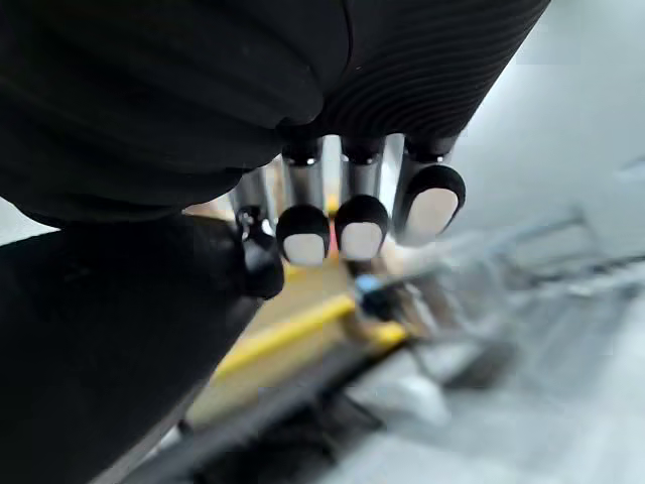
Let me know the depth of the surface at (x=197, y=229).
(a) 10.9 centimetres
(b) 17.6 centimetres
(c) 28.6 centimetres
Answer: a
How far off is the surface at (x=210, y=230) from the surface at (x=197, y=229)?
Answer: 0.6 centimetres
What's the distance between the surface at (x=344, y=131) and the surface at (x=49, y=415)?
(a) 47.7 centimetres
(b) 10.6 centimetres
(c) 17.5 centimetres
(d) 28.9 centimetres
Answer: b
